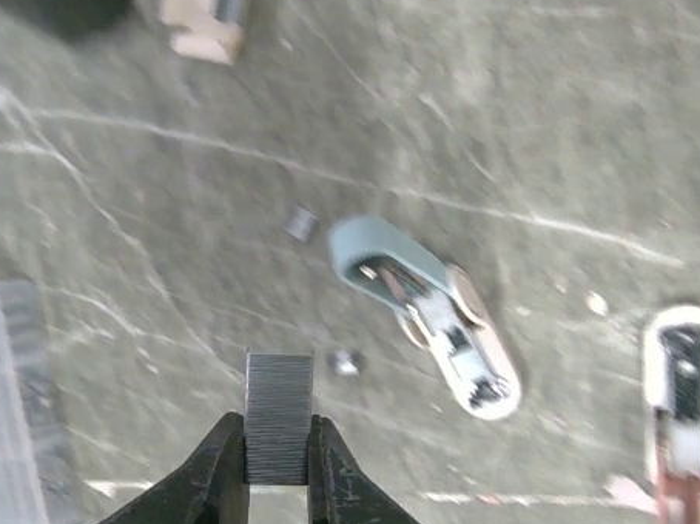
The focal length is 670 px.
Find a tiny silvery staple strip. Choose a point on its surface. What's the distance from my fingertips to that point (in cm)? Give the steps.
Where the fingertips would meet: at (280, 429), depth ~ 14.9 cm
Tiny silvery staple strip: at (279, 373), depth ~ 12.5 cm
Ahead = object depth - fingertip depth = 12.5 - 14.9 = -2.4 cm
Right of the fingertips ~ 0.1 cm
Down from the fingertips ~ -1.3 cm
Total distance = sqrt(ahead**2 + right**2 + down**2) = sqrt((-2.4)**2 + 0.1**2 + (-1.3)**2) = 2.7 cm
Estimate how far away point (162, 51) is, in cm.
31.9
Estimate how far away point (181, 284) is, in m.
0.346
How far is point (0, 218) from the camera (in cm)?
39.1
